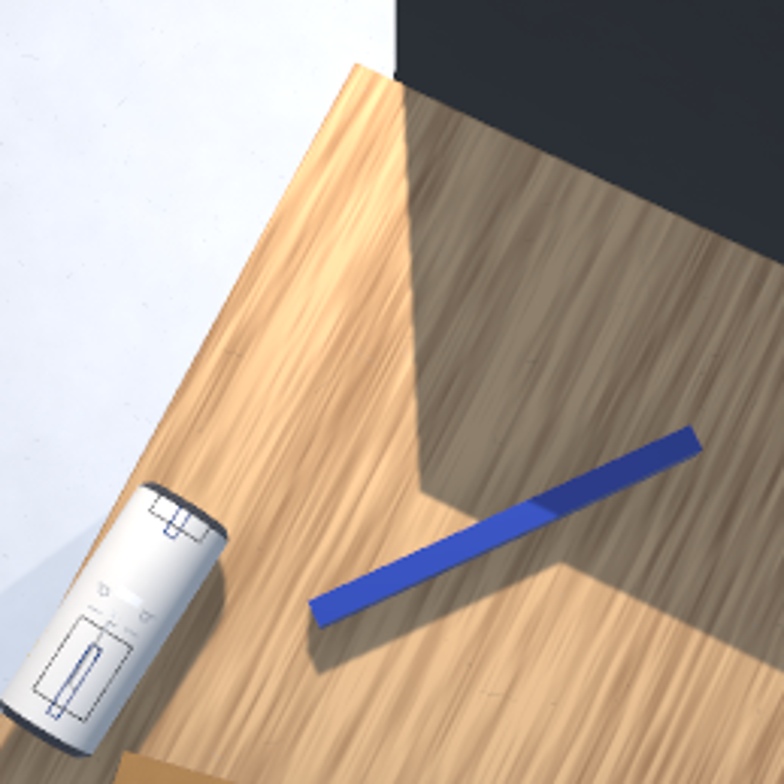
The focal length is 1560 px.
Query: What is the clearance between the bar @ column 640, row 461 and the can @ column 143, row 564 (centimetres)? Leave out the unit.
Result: 5.0
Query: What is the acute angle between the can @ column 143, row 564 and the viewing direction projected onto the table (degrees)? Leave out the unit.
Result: 30
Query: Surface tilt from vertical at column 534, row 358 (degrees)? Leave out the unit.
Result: 90
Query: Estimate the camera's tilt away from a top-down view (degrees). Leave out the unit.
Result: 14
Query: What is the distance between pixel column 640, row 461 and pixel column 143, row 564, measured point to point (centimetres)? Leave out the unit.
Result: 25.7
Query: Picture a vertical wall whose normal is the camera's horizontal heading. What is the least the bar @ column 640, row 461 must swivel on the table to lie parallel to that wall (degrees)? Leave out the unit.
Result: 25
